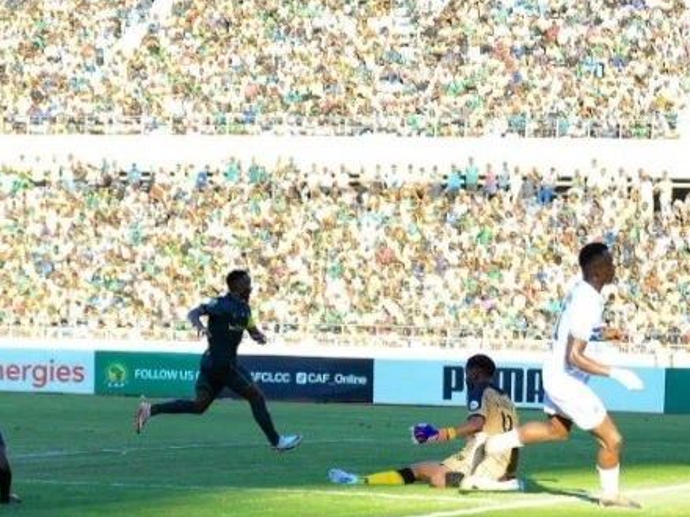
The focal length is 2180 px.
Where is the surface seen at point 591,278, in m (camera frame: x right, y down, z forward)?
(1.80, 0.14, 15.88)

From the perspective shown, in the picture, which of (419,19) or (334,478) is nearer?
(334,478)

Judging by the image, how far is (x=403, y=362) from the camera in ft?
141

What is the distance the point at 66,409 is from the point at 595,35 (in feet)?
68.1

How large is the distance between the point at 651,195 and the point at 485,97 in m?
5.34

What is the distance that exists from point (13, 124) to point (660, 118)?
15.8 meters

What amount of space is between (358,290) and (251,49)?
8.98 m

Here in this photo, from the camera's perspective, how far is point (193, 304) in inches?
1910

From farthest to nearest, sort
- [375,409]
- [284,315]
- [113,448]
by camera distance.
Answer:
[284,315] → [375,409] → [113,448]

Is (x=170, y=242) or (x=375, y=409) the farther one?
(x=170, y=242)

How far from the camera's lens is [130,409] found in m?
37.2

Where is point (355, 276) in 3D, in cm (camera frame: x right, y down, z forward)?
(23, 40, 4821)

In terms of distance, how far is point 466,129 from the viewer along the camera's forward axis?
164ft

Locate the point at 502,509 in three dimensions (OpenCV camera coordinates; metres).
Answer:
(1.20, 1.91, 16.52)

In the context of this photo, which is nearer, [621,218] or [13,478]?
[13,478]

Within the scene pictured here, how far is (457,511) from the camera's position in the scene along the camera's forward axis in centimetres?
1632

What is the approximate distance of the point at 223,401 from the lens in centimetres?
4226

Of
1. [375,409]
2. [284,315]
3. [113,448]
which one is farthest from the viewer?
[284,315]

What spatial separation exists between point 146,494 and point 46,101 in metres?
37.5

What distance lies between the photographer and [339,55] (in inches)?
2104

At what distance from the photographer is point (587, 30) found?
52.5 metres

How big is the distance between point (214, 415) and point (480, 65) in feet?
62.7

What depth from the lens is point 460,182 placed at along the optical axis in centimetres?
4931
